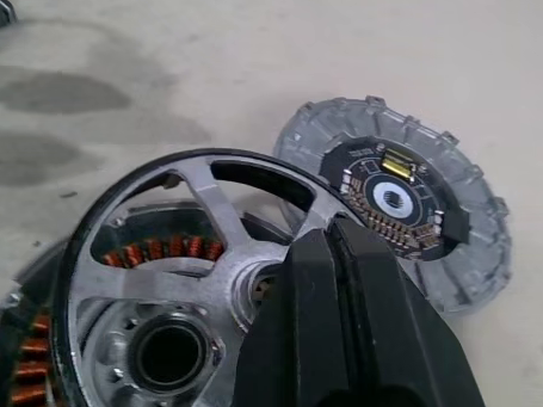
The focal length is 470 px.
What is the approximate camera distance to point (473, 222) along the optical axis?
0.531 ft

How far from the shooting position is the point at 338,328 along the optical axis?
0.210 ft

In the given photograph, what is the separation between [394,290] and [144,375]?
57 mm

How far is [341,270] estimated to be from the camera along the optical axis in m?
0.077

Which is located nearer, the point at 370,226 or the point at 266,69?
the point at 370,226

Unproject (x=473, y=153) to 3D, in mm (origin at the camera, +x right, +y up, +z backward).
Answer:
(90, 22, -206)

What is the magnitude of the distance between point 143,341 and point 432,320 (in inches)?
2.40

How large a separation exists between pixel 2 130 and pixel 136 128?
0.054 meters

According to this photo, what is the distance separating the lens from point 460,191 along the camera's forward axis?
173 millimetres

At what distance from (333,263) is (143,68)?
18.4cm

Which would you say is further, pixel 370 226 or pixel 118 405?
pixel 370 226

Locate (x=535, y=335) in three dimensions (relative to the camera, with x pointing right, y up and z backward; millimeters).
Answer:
(88, -44, -153)

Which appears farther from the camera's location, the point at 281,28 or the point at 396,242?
the point at 281,28

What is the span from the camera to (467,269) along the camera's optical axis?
0.481ft

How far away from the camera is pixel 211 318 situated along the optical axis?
0.096m

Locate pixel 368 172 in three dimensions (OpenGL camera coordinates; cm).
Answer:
(3.6, 1.1, -17.3)

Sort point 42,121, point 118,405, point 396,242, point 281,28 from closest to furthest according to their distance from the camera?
point 118,405 < point 396,242 < point 42,121 < point 281,28

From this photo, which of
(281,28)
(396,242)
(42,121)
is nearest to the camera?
(396,242)

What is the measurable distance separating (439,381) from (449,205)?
4.72 inches

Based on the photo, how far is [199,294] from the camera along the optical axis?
0.097 m

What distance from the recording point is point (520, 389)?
142mm

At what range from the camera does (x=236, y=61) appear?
0.238 metres

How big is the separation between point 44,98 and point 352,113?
0.136 metres
